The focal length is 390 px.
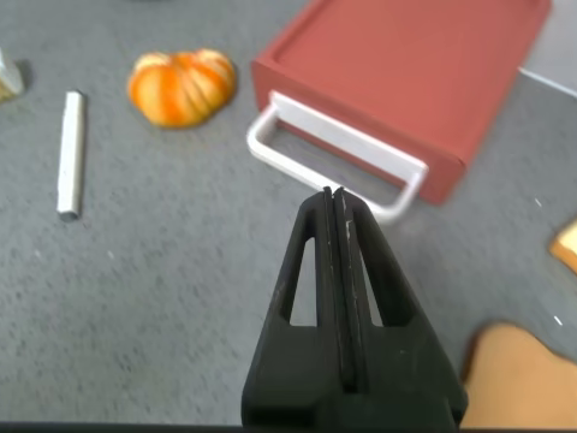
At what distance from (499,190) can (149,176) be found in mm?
331

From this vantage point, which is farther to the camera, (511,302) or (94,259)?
(94,259)

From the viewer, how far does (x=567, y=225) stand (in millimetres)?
337

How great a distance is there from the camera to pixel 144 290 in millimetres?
332

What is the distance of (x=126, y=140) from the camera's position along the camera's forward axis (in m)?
0.402

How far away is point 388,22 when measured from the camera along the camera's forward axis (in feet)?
1.169

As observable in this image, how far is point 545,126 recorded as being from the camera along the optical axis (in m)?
0.384

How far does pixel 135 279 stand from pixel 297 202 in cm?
15.6

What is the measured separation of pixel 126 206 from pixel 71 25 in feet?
0.902

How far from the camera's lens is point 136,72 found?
1.275 ft

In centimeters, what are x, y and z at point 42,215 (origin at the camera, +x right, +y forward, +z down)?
(-22.8, 36.8, 0.0)

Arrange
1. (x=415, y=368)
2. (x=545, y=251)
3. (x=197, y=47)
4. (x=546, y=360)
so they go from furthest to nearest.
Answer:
1. (x=197, y=47)
2. (x=545, y=251)
3. (x=546, y=360)
4. (x=415, y=368)

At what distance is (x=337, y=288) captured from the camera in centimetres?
8.9

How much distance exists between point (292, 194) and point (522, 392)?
236 mm

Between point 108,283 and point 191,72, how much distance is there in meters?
0.207

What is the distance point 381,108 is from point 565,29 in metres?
0.221

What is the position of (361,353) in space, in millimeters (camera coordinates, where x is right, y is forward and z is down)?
(14, 73, 26)

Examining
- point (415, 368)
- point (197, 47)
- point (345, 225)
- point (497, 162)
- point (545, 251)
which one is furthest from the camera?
point (197, 47)

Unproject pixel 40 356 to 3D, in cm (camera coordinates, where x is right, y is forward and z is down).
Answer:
(-19.6, 31.2, 11.1)

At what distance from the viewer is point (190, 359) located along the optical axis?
305 millimetres

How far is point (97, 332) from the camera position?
31.8 cm

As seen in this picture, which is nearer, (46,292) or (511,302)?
(511,302)

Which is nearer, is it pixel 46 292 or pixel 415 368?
pixel 415 368
